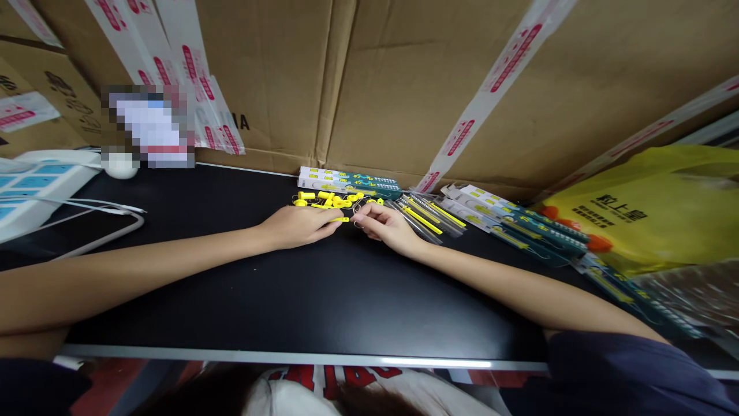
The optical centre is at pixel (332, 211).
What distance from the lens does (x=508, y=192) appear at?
0.462 metres

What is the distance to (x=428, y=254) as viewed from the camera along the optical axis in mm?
254

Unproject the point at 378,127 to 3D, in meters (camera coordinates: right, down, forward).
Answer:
(0.084, -0.202, 0.340)

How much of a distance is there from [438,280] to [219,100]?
50.3 centimetres

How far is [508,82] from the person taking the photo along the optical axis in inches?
11.01

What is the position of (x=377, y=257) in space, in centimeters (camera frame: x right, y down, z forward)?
(6.7, 8.6, 27.1)

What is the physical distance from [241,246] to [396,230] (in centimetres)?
20.2

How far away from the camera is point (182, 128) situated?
368mm

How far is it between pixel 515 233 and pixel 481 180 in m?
0.173

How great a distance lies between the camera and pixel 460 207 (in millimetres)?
400

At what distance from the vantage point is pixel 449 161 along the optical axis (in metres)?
0.396

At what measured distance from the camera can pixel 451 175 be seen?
426 millimetres

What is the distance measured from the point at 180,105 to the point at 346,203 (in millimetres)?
405

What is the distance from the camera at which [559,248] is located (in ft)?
1.052

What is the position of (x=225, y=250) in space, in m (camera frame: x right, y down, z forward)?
(-0.124, 0.060, 0.221)

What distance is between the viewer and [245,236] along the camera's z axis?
0.776 ft

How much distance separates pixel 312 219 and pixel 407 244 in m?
0.136

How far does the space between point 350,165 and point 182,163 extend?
1.102 feet
